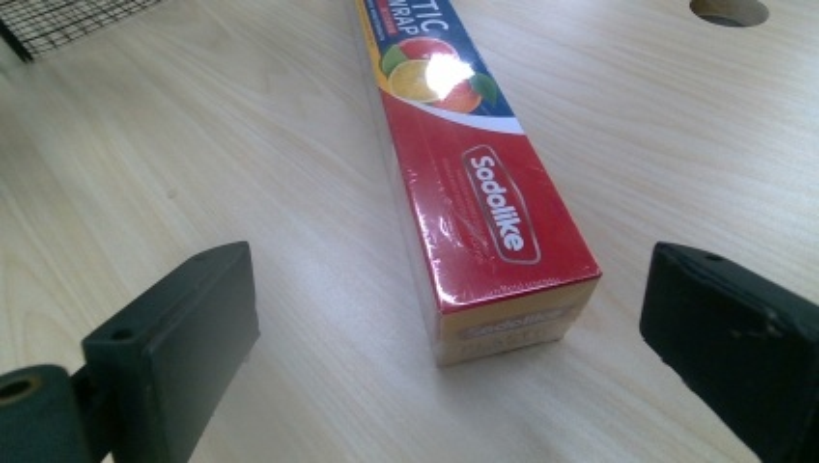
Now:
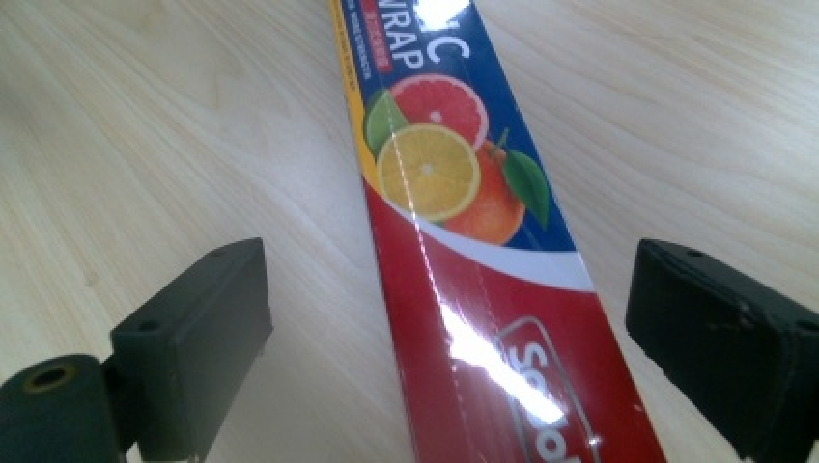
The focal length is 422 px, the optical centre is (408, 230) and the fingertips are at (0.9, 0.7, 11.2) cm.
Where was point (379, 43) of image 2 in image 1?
[390, 22]
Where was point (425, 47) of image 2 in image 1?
[420, 24]
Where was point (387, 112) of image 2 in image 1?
[395, 54]
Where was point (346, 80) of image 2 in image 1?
[368, 42]
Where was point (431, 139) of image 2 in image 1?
[423, 66]
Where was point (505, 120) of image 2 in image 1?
[470, 58]
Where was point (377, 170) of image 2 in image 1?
[388, 82]
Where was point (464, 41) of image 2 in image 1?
[445, 22]
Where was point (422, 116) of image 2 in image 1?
[416, 56]
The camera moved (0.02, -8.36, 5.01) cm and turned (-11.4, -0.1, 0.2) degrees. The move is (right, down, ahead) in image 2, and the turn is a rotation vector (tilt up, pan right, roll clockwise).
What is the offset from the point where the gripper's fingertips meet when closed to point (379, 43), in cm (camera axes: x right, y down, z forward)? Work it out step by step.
Same point in image 1: (390, 22)
Lens distortion: small
With the camera's turn undone = (390, 22) rotated by (11.4, 0.1, -0.2) degrees = (387, -95)
Shift in y = -95 − 43 = -138 px
Pixels from centre = -95 − 230 = -325 px
Depth = (focal length × move down − pixels from centre × move ahead) ÷ shift = (422 × (-8.36) − (-325) × 5.01) ÷ (-138) = (-3527.92 − (-1628.25)) ÷ (-138) = -1899.67 ÷ (-138) = 13.8 cm
Right of the camera = (x − centre x) × depth ÷ focal length = (379 − 408) × 13.8 ÷ 422 = -0.9 cm
Down from the camera = (y − centre y) × depth ÷ focal length = (43 − 230) × 13.8 ÷ 422 = -6.1 cm
From the fingertips = (right, down, depth) − fingertips = (-0.9, -6.1, 13.8) − (0.9, 0.7, 11.2) = (-1.8, -6.8, 2.6) cm
Would the fingertips close on that exact spot? no
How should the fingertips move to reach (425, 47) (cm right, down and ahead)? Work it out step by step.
Same point in image 1: (420, 24)
Lens distortion: small
With the camera's turn undone = (420, 24) rotated by (11.4, 0.1, -0.2) degrees = (421, -93)
Shift in y = -93 − 47 = -140 px
Pixels from centre = -93 − 230 = -323 px
Depth = (focal length × move down − pixels from centre × move ahead) ÷ shift = (422 × (-8.36) − (-323) × 5.01) ÷ (-140) = (-3527.92 − (-1618.23)) ÷ (-140) = -1909.69 ÷ (-140) = 13.6 cm
Right of the camera = (x − centre x) × depth ÷ focal length = (425 − 408) × 13.6 ÷ 422 = 0.5 cm
Down from the camera = (y − centre y) × depth ÷ focal length = (47 − 230) × 13.6 ÷ 422 = -5.9 cm
From the fingertips = (right, down, depth) − fingertips = (0.5, -5.9, 13.6) − (0.9, 0.7, 11.2) = (-0.4, -6.6, 2.4) cm
Would the fingertips close on that exact spot? no
